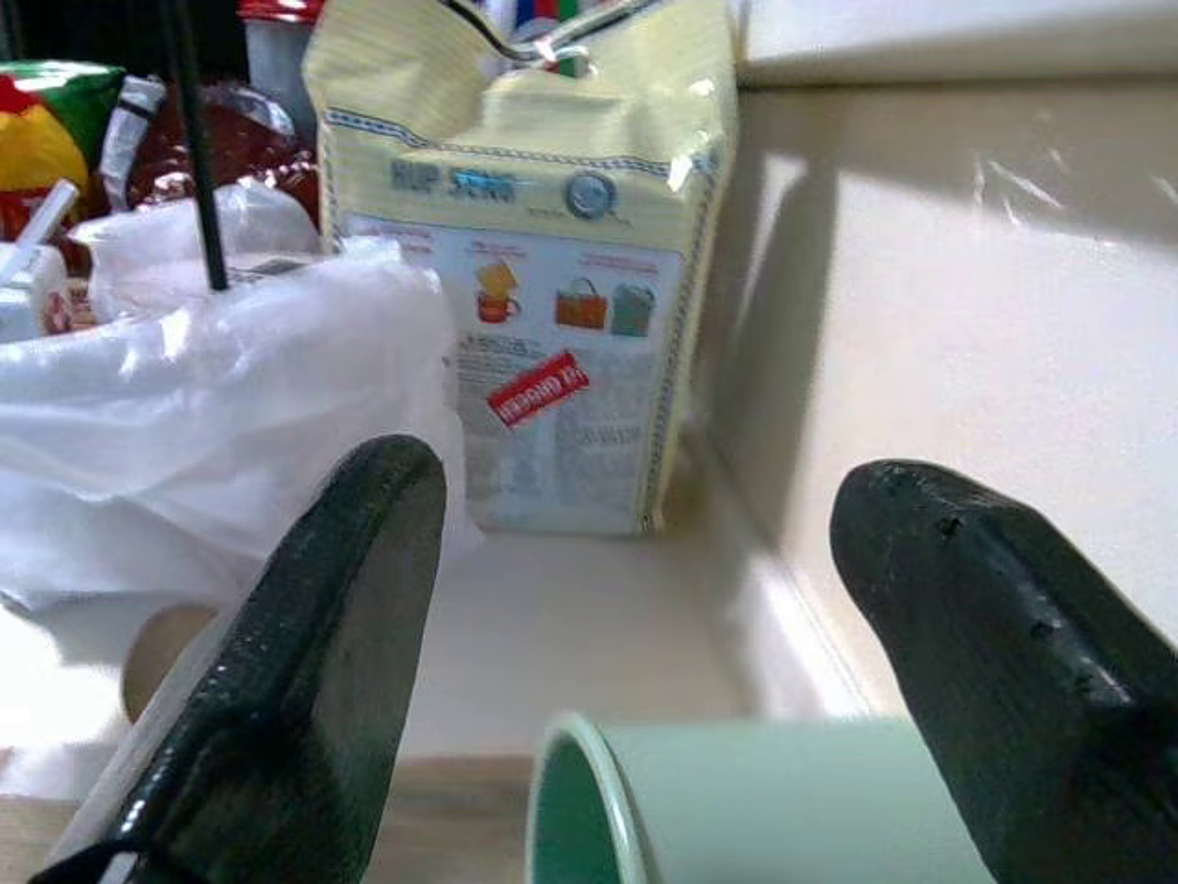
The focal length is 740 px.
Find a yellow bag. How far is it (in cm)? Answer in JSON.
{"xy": [534, 277], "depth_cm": 28.2}
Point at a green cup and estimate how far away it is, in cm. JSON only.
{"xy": [773, 803], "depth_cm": 13.3}
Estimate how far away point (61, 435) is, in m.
0.193
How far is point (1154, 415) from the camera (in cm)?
13.1
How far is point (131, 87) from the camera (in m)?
0.376
